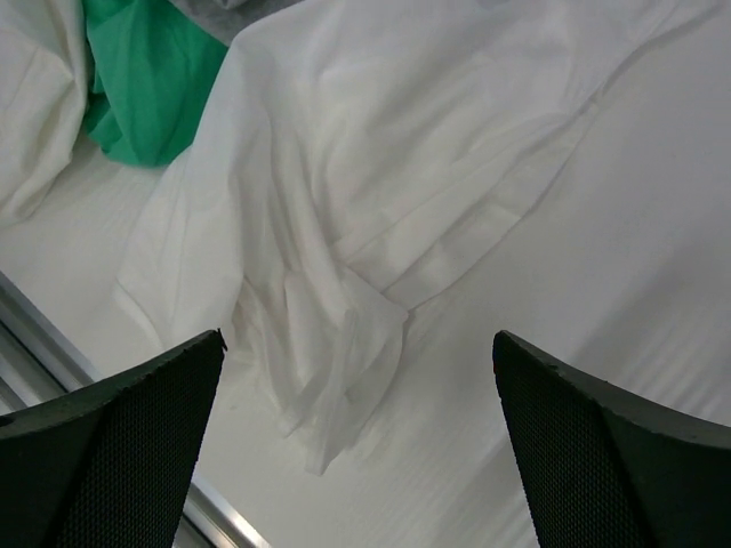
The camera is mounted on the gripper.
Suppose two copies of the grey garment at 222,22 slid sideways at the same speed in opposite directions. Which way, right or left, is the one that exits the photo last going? right
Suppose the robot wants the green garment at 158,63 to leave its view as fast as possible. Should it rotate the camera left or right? right
